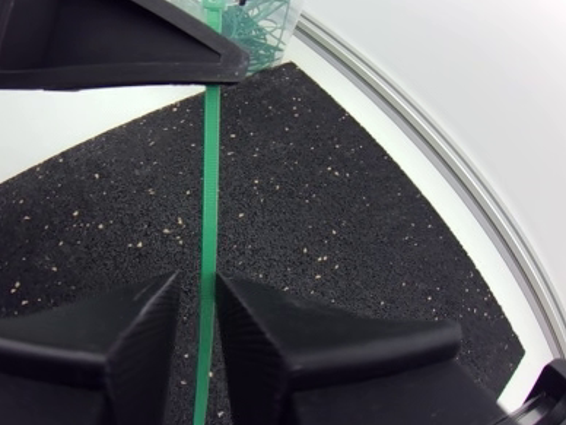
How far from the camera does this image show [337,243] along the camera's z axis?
1.239ft

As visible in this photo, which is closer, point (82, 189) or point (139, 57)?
point (139, 57)

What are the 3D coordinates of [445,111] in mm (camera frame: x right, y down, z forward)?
(277, -155, 484)

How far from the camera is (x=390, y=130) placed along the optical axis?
51.0 centimetres

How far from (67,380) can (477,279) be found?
1.597ft

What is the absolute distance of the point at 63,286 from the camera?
10.91 inches

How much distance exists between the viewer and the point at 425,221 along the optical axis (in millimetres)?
425

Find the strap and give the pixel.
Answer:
(212, 165)

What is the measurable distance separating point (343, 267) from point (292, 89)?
27.6cm

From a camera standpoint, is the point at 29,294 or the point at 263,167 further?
the point at 263,167

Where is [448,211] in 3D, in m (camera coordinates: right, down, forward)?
(0.255, 0.002, 0.462)

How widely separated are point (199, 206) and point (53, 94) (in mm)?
312

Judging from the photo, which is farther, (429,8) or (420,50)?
(420,50)

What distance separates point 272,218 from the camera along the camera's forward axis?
1.221 ft

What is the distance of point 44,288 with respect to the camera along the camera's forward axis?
0.885 feet

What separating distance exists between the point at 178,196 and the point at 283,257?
13.5 centimetres

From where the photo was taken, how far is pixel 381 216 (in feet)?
1.344

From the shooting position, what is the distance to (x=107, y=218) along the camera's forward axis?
1.062 feet
